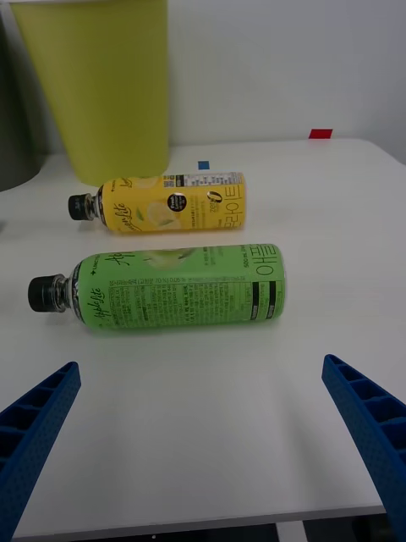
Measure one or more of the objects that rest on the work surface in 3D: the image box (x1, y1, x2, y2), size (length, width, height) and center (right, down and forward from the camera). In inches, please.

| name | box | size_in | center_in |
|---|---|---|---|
| green bottle | [28, 244, 285, 329] | [7.8, 1.5, 2.5] | [-1.5, 0.9, 10.6] |

